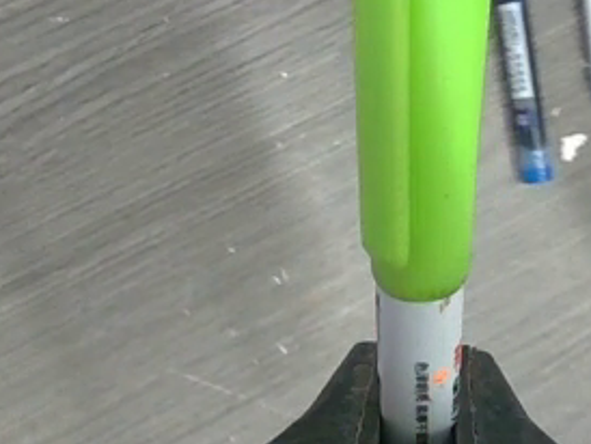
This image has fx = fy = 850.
What depth does the camera see the spot at pixel (14, 156) at? Use a full sentence.
The distance from the camera to the spot at pixel (14, 156) is 261 mm.
Estimate depth: the spot at pixel (238, 296). Use a full sentence.
From the viewpoint of this photo, the spot at pixel (238, 296) is 270 mm away.
How far is the spot at pixel (391, 382) located from the spot at pixel (5, 274)? Use a full sentence.
The estimated distance from the spot at pixel (5, 274) to the spot at pixel (391, 382) is 189 mm.
Which is farther from the spot the photo was taken from, the spot at pixel (391, 382) or the spot at pixel (501, 78)? Use a full sentence.
When the spot at pixel (391, 382) and the spot at pixel (501, 78) are compared by camera distance, the farther is the spot at pixel (501, 78).
Report the depth value at the spot at pixel (210, 195). Use a full sentence.
Looking through the camera, the spot at pixel (210, 195) is about 266 mm away.
need distance the spot at pixel (210, 195) to the spot at pixel (14, 156)
Use a full sentence.
The spot at pixel (210, 195) and the spot at pixel (14, 156) sit about 56 mm from each other.
